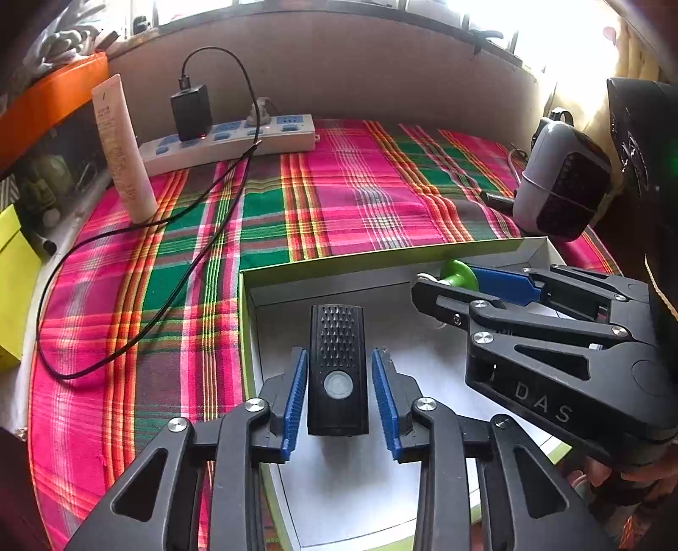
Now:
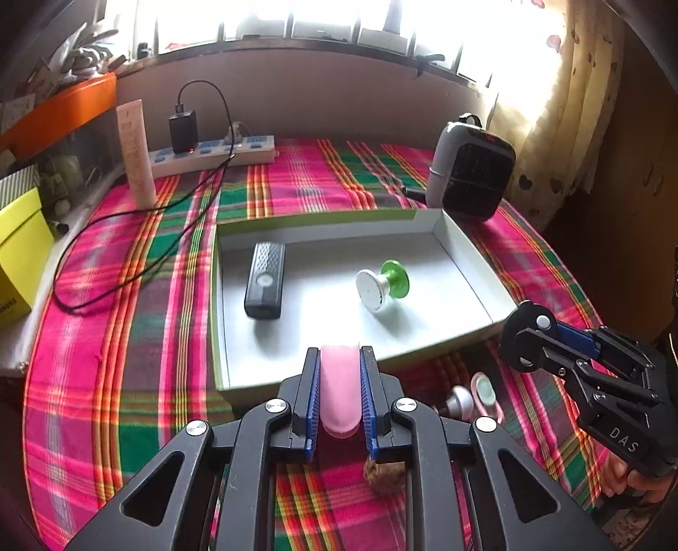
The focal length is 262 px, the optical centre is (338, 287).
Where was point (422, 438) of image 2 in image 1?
on the gripper
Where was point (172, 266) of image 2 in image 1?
[180, 326]
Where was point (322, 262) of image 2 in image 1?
[410, 324]
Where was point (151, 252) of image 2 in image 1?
[148, 298]
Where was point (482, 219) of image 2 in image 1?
[567, 240]
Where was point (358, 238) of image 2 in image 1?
hidden
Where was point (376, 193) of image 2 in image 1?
[455, 199]
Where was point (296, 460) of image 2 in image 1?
on the gripper
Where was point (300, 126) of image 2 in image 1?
[340, 103]
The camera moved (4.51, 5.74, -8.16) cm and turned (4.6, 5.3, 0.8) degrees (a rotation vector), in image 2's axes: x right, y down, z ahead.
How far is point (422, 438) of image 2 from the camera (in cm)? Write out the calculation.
In image 1: it moves with the camera, so can't triangulate
Depth: about 6.2 cm
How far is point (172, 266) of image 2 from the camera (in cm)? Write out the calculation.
In image 1: (180, 326)
Lens distortion: too large to triangulate
Depth: about 21.2 cm
